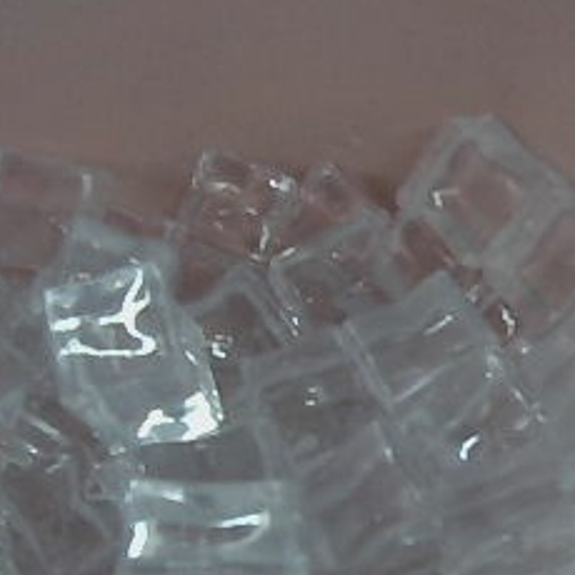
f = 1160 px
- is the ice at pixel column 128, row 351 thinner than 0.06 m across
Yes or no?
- yes
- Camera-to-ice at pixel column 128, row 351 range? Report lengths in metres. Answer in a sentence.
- The camera is 0.189 m from the ice at pixel column 128, row 351.
